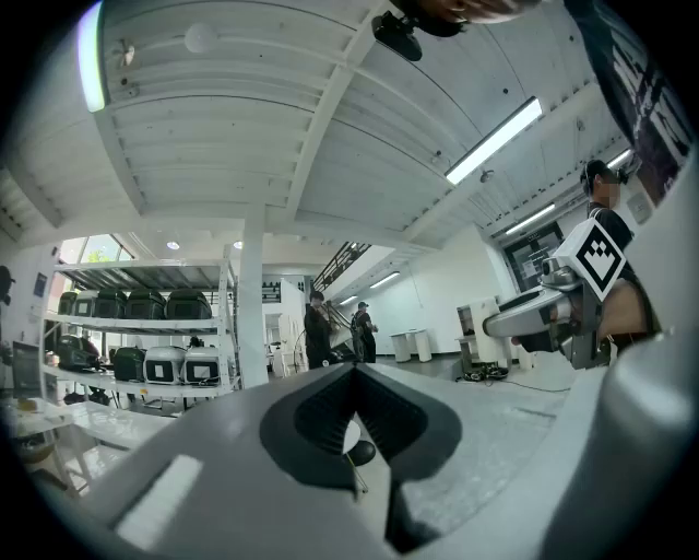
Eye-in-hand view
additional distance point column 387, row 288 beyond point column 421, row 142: 3.53 metres.
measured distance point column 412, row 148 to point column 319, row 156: 0.92 metres.
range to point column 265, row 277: 6.64 metres.
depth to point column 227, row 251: 1.01 metres.
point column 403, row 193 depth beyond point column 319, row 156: 0.61 metres.
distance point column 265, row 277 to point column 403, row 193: 6.46 metres.
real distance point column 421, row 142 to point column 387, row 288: 3.88 metres.
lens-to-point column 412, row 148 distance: 1.33 metres.
